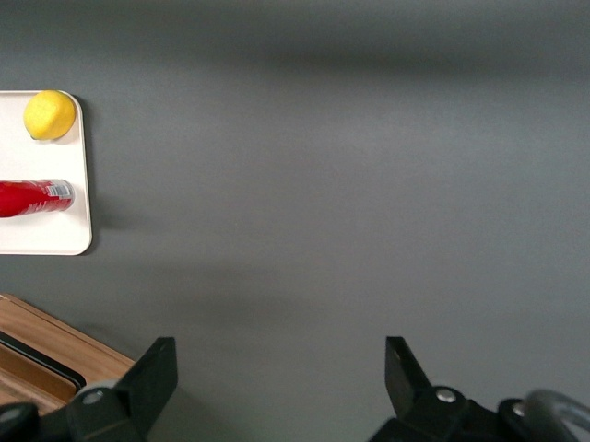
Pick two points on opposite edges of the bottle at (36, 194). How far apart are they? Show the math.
Actual span ≈ 4.7 cm
Edge pixels: (36, 181), (37, 212)
Span in the image = √((37 - 36)² + (212 - 181)²) = 31 px
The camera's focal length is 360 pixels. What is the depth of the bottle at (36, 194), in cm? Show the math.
Depth = focal length × actual span / span in the image = 360 × 4.7 / 31 = 54.6 cm
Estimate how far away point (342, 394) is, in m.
0.62
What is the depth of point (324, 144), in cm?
56.6
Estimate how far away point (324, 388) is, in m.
0.62
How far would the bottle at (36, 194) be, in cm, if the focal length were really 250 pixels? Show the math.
Depth = focal length × actual span / span in the image = 250 × 4.7 / 31 = 37.9 cm
